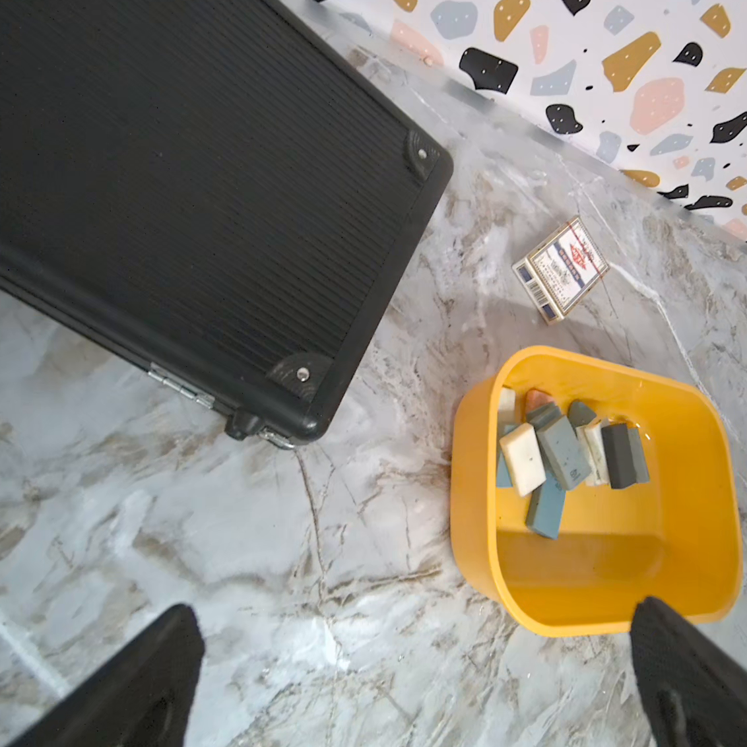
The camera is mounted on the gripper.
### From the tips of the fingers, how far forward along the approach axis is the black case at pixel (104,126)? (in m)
about 0.166m

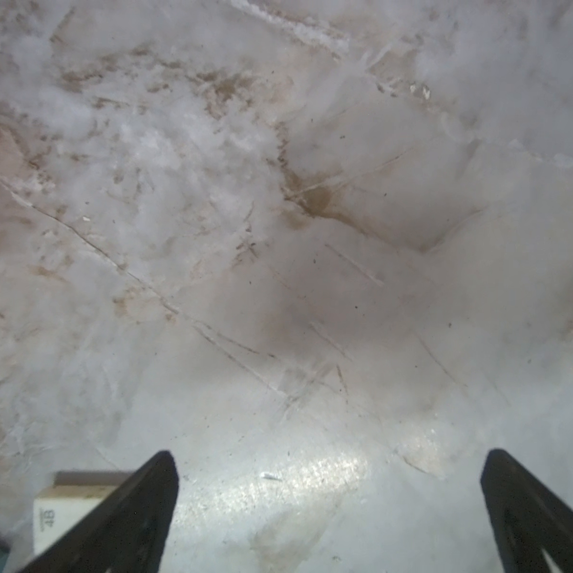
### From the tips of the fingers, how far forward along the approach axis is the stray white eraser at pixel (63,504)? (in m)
about 0.021m

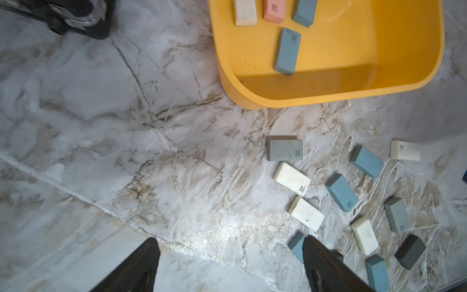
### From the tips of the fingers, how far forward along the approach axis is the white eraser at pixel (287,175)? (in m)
about 0.105m

